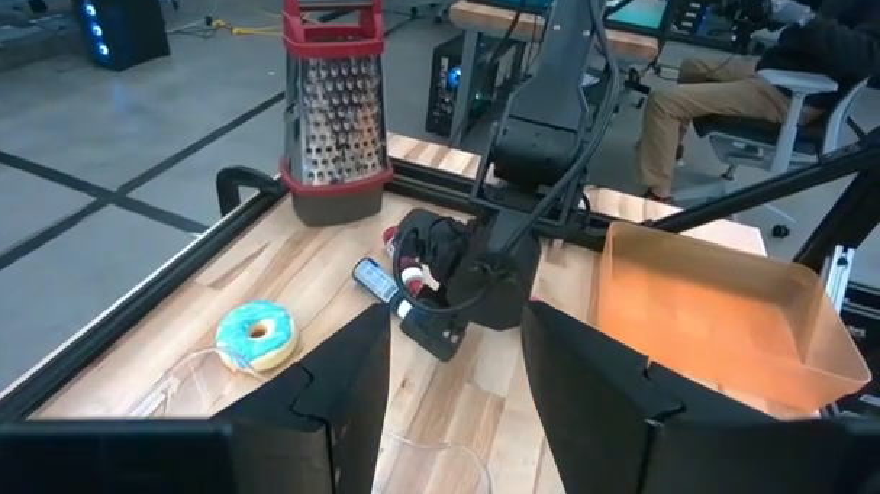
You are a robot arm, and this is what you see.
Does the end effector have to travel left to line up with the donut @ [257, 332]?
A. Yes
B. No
A. Yes
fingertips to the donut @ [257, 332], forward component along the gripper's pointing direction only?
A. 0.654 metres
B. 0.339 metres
B. 0.339 metres
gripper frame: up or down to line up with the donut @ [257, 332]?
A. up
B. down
B. down
